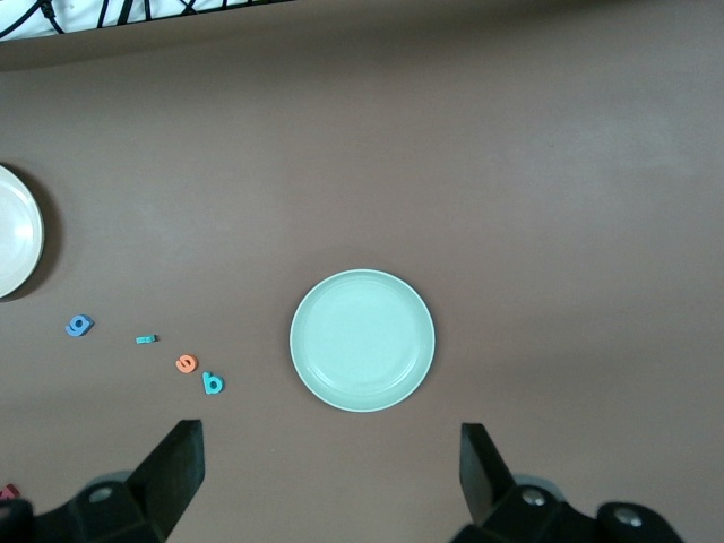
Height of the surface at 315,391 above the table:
0.9 inches
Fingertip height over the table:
18.1 inches
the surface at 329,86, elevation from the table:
0.0 inches
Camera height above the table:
24.4 inches
